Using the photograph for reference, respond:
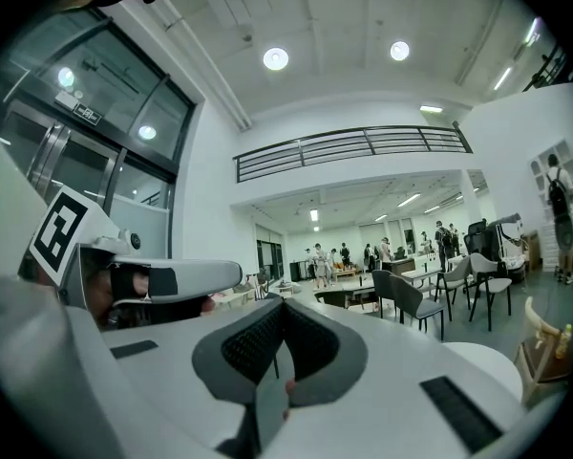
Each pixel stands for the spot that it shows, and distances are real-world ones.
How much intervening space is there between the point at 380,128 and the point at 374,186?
1.53 metres

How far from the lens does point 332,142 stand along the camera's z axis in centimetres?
302.3

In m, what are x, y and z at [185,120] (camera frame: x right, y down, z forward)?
(-2.295, -2.490, 2.397)

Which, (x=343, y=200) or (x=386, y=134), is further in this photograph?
(x=343, y=200)

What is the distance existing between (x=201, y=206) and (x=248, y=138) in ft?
8.70

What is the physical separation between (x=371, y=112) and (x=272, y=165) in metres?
3.24

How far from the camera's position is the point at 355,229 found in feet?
21.66

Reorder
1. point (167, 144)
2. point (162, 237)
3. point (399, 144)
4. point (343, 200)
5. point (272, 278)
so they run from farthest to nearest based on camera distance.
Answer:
point (272, 278), point (343, 200), point (399, 144), point (167, 144), point (162, 237)

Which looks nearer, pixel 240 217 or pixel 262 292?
pixel 262 292

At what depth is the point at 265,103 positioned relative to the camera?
11.548 ft

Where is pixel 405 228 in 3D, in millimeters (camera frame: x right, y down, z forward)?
(5644, -43, 5761)

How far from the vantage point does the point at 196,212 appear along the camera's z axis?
85.77 inches

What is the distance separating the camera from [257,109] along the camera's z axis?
3681 millimetres

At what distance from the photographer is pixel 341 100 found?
321.5 centimetres

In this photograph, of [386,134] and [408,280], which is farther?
[386,134]

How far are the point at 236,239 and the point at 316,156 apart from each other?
8.794ft

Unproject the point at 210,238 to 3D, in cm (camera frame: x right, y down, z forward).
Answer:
(-137.8, 17.0, 244.2)

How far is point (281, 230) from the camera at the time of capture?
7027 millimetres

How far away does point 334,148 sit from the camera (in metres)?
3.00

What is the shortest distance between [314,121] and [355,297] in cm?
437.3

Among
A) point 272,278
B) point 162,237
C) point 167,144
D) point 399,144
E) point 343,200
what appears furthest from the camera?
point 272,278

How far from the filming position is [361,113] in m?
3.06

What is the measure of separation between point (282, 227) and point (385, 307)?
5.53 meters
